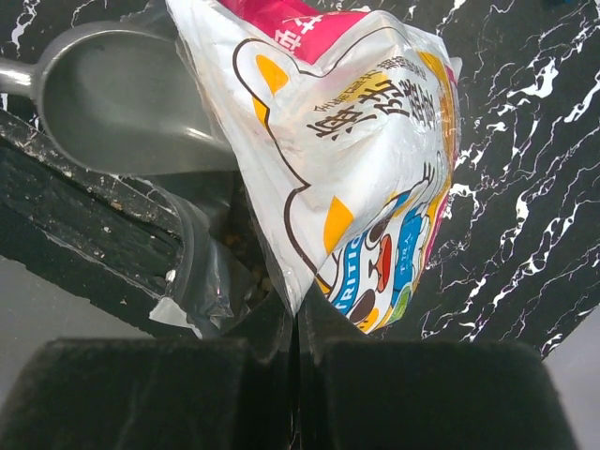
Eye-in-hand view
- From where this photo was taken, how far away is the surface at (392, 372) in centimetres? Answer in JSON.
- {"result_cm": 3.2}
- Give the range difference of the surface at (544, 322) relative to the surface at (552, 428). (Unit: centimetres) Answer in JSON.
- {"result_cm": 44.9}
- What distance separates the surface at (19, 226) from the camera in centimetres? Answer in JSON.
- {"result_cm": 41.1}
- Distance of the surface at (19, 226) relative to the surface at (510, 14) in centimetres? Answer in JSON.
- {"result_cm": 57.4}
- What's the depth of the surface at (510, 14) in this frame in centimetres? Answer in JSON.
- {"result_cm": 36.9}
